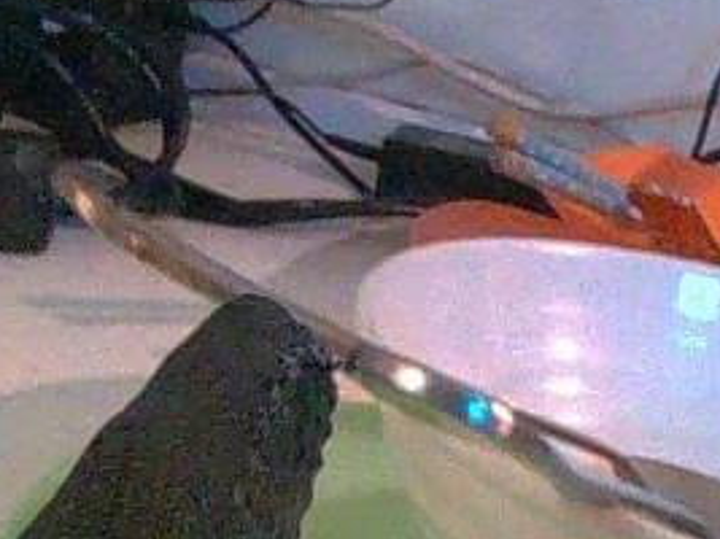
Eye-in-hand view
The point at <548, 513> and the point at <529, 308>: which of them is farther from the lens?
The point at <529, 308>

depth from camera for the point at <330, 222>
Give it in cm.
50.5 cm

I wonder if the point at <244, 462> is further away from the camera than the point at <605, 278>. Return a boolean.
False

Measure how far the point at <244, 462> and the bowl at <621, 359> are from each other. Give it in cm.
19.3 cm

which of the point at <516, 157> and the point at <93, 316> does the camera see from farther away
The point at <93, 316>

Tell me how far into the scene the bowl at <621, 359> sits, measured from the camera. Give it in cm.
25.9 cm

